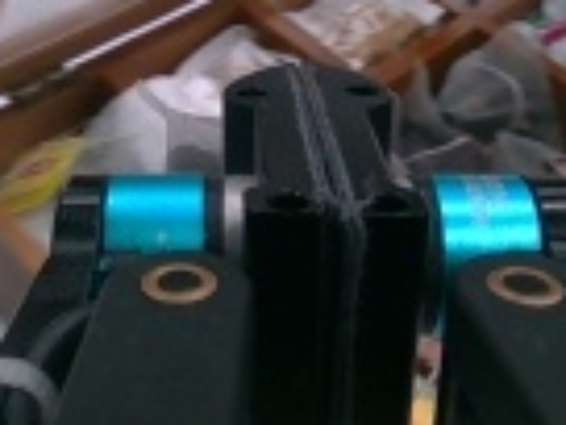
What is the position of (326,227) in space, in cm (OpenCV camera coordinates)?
(0.4, 0.1, 8.7)

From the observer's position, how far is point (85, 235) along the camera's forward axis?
3.57 inches

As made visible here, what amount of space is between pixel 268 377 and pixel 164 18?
241 millimetres

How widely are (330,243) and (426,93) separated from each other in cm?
22.8

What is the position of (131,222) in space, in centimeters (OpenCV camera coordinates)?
(-1.6, 0.1, 9.2)

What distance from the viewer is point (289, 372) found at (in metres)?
0.090

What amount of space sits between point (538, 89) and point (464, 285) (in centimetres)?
25.4

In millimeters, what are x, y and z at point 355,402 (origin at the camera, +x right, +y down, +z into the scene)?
(7, 18, 91)

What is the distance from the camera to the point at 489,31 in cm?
33.7

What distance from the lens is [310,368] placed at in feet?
0.294

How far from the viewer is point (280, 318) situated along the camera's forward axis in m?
0.089

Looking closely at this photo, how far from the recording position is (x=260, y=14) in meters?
0.324

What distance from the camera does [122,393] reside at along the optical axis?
0.207ft

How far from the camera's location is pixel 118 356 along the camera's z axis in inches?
2.63

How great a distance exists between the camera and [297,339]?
0.291 ft

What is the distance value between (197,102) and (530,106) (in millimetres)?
116
